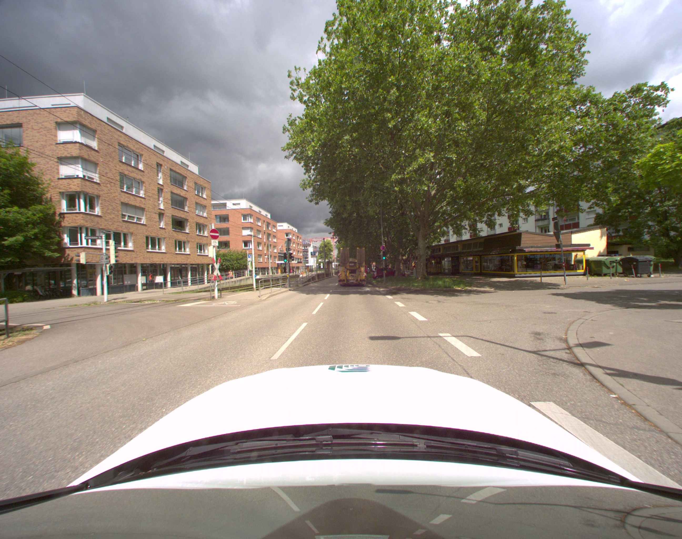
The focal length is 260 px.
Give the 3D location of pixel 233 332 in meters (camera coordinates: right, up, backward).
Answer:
(-2.82, -1.60, -6.41)

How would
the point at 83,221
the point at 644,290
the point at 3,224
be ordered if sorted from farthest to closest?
the point at 83,221
the point at 3,224
the point at 644,290

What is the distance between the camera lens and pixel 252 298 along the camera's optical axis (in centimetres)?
1383

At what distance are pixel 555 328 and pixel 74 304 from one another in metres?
22.6

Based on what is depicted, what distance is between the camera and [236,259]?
144 ft

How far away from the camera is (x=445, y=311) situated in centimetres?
860

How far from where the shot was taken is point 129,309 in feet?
36.0

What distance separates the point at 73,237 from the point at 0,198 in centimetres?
653

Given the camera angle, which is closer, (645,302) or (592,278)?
(645,302)

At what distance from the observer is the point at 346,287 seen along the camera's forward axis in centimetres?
2188

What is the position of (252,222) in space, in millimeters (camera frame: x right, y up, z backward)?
(-20037, 9617, -54943)

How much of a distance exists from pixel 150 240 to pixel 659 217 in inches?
1845

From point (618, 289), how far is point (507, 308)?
28.2 ft

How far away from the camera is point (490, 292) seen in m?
14.6

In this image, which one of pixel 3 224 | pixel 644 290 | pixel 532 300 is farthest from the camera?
pixel 3 224

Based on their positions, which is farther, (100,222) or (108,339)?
(100,222)

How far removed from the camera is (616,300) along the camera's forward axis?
9.42 meters

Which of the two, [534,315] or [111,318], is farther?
[111,318]

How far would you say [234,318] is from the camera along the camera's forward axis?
832cm

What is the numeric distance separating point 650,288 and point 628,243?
15.9m

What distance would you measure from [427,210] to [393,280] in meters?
8.13

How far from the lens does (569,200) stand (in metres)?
13.4

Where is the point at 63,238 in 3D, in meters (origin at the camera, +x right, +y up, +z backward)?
(-22.99, 2.40, -20.81)
